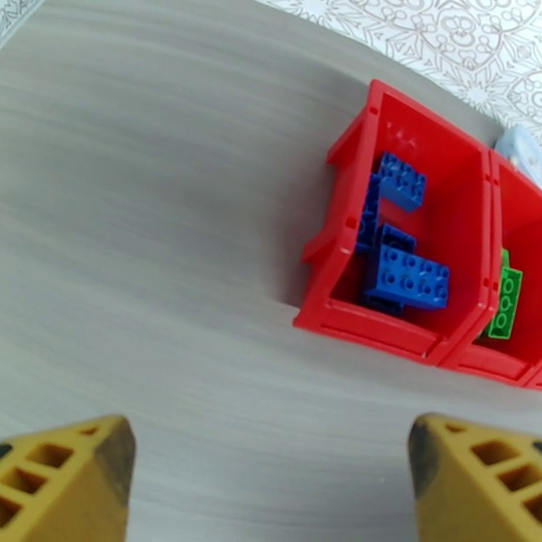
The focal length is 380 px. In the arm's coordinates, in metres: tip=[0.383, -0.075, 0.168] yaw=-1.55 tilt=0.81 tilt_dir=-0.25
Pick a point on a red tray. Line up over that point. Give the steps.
Red tray: pixel (453, 230)
Spot straight below the gripper: (202, 398)
Gap right in the image ≈ 0.188 m
Gap up in the image ≈ 0.122 m
Image right, in the arm's axes = (cos(yaw), sin(yaw)) = (cos(-1.55), sin(-1.55)) = (0.021, -1.000)
Image up, in the arm's axes = (-sin(yaw), cos(yaw)) = (1.000, 0.021)
Move = gap right × image right + gap up × image up = 0.188 × (0.021, -1.000) + 0.122 × (1.000, 0.021) = (0.126, -0.185) m
Goal = tip + move = (0.383, -0.075) + (0.126, -0.185) = (0.509, -0.260) m
Length of the move = √(0.126² + (-0.185)²) = 0.224 m
Lined up before moving (within 0.02 m)? 0.224 ≥ 0.02, so no
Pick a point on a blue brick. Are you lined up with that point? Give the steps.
Blue brick: pixel (401, 277)
Spot straight below the gripper: (202, 398)
Gap right in the image ≈ 0.127 m
Gap up in the image ≈ 0.079 m
Image right, in the arm's axes = (cos(yaw), sin(yaw)) = (cos(-1.55), sin(-1.55)) = (0.021, -1.000)
Image up, in the arm's axes = (-sin(yaw), cos(yaw)) = (1.000, 0.021)
Move = gap right × image right + gap up × image up = 0.127 × (0.021, -1.000) + 0.079 × (1.000, 0.021) = (0.082, -0.125) m
Goal = tip + move = (0.383, -0.075) + (0.082, -0.125) = (0.465, -0.200) m
Length of the move = √(0.082² + (-0.125)²) = 0.149 m
Lined up (within 0.02 m)? 0.149 ≥ 0.02, so no
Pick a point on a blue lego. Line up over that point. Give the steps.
Blue lego: pixel (401, 183)
Spot straight below the gripper: (202, 398)
Gap right in the image ≈ 0.151 m
Gap up in the image ≈ 0.165 m
Image right, in the arm's axes = (cos(yaw), sin(yaw)) = (cos(-1.55), sin(-1.55)) = (0.021, -1.000)
Image up, in the arm's axes = (-sin(yaw), cos(yaw)) = (1.000, 0.021)
Move = gap right × image right + gap up × image up = 0.151 × (0.021, -1.000) + 0.165 × (1.000, 0.021) = (0.168, -0.148) m
Goal = tip + move = (0.383, -0.075) + (0.168, -0.148) = (0.551, -0.223) m
Length of the move = √(0.168² + (-0.148)²) = 0.224 m
Lined up before moving (within 0.02 m)? 0.224 ≥ 0.02, so no
